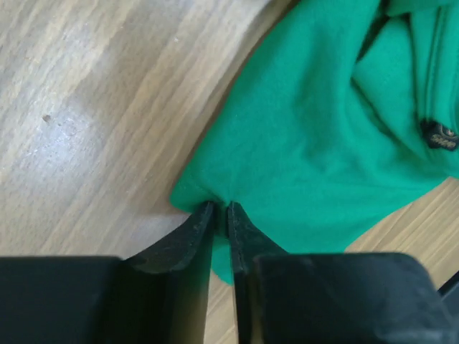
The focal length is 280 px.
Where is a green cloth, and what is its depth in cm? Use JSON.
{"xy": [315, 143], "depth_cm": 15.3}
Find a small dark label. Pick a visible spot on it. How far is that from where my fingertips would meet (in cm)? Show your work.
Where the fingertips would meet: at (220, 206), depth ≈ 14.9 cm
Small dark label: at (439, 136), depth ≈ 15.7 cm
Ahead = object depth − fingertip depth = 15.7 − 14.9 = 0.8 cm
Right of the fingertips ≈ 12.3 cm
Down from the fingertips ≈ -3.9 cm
Total distance = √(ahead² + right² + down²) = √(0.8² + 12.3² + (-3.9)²) = 12.9 cm
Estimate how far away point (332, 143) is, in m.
0.152
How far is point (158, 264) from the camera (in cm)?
6.9
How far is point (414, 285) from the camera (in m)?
0.031
